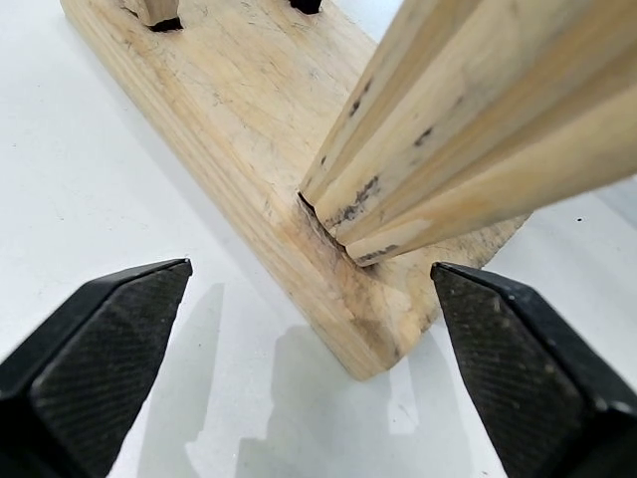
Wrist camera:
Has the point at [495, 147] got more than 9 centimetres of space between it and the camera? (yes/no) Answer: no
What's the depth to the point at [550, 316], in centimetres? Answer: 6.0 centimetres
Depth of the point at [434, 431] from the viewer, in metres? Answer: 0.120 metres
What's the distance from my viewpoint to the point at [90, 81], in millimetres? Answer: 151 millimetres
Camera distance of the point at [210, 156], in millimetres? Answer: 124 millimetres
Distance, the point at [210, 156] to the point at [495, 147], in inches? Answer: 4.1 inches
